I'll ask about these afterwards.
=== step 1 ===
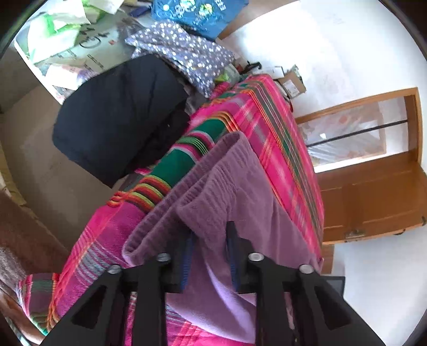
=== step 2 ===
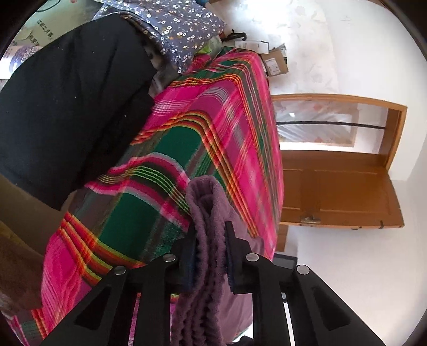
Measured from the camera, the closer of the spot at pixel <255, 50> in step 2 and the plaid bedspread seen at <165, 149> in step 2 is the plaid bedspread seen at <165, 149> in step 2.
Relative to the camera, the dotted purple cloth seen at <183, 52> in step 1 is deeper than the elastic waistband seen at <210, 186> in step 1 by 14.0 cm.
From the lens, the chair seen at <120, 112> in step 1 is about 19.7 cm away.
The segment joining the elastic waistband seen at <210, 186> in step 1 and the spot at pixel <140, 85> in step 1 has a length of 21.9 cm.
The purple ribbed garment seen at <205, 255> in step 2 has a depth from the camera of 9.2 cm.
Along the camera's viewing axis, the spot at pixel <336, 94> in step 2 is 87.9 cm out.
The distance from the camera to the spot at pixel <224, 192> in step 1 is 12.8 cm.
